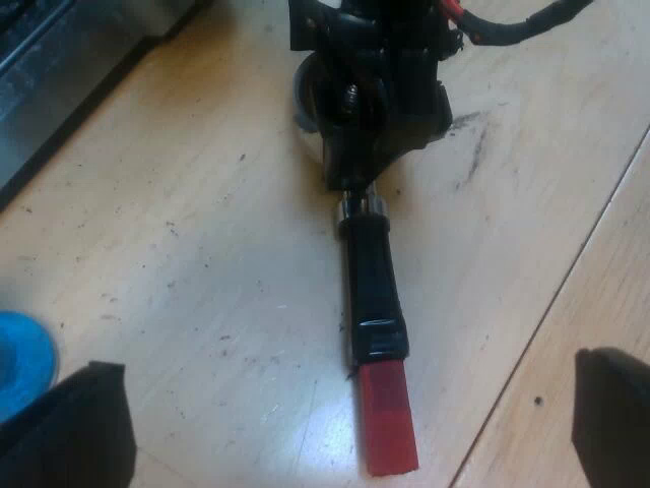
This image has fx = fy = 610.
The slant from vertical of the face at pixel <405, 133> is 0°.
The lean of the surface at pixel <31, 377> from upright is 42°.
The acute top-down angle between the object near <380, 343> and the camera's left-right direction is 86°.
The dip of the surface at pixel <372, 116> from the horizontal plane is 83°.
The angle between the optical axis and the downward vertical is 21°.
